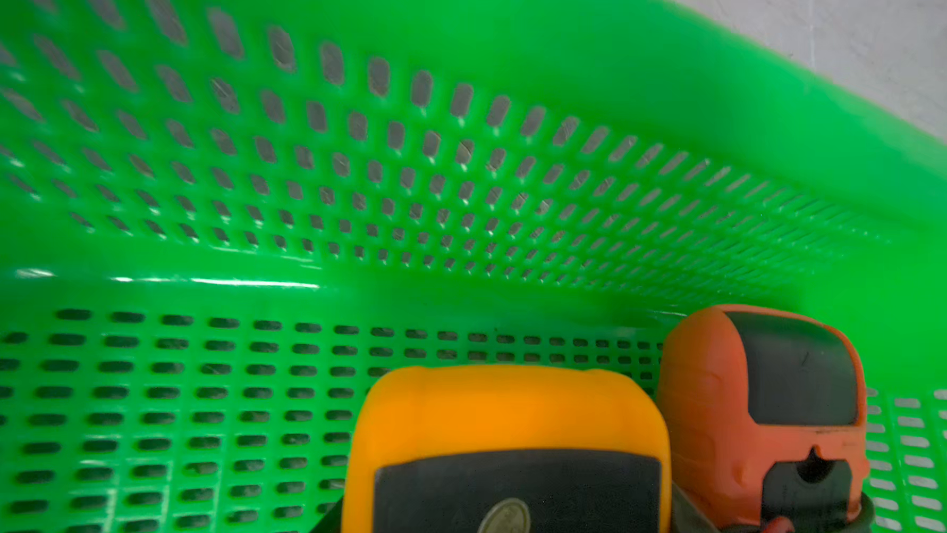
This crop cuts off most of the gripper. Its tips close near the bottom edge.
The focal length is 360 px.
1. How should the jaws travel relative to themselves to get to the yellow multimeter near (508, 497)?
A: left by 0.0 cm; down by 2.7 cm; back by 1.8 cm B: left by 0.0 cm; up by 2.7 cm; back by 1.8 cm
B
